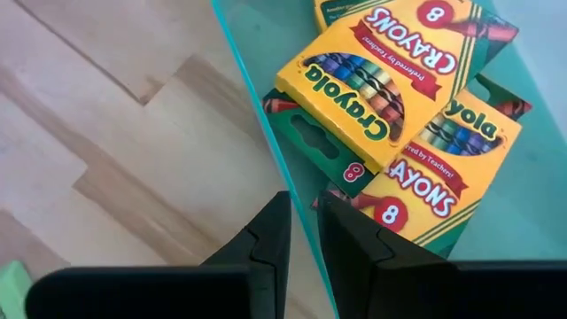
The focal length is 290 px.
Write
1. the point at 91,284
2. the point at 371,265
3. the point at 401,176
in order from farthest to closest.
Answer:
the point at 401,176, the point at 371,265, the point at 91,284

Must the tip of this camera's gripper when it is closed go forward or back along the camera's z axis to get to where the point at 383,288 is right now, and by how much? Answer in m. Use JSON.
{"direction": "back", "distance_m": 0.052}

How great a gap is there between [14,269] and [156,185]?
79 millimetres

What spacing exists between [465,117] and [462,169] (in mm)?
28

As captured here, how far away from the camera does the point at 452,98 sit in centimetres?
13.7

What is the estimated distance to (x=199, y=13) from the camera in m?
0.176

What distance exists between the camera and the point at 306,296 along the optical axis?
6.05 inches

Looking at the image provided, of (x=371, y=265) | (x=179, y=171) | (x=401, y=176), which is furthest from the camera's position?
(x=179, y=171)

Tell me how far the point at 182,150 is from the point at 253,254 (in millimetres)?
117

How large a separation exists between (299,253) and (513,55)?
7.15 inches

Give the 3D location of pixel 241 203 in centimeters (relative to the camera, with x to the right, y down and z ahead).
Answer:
(-2.3, 2.6, 16.1)

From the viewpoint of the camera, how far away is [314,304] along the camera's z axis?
153 mm

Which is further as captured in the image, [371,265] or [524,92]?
[524,92]

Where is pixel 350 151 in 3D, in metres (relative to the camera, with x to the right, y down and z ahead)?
(0.032, -0.002, 0.137)

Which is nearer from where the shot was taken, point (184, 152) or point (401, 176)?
point (401, 176)

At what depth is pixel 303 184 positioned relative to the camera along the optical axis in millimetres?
159

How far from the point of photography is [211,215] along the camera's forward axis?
159 millimetres

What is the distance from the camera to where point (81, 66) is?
0.168 m

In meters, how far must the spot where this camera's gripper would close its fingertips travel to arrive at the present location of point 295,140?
0.041

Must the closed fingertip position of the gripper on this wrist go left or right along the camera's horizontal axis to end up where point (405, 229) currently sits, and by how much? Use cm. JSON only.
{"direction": "right", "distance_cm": 4.5}

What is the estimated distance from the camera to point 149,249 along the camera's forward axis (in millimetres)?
155

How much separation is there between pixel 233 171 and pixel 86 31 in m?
0.122

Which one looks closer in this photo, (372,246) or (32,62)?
(372,246)

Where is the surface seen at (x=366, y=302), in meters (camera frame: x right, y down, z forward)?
(0.019, 0.033, 0.065)

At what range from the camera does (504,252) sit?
16.1 centimetres

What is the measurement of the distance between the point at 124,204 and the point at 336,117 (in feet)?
0.402

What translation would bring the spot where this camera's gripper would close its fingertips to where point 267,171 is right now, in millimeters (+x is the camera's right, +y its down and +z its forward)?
(-19, -10, 55)
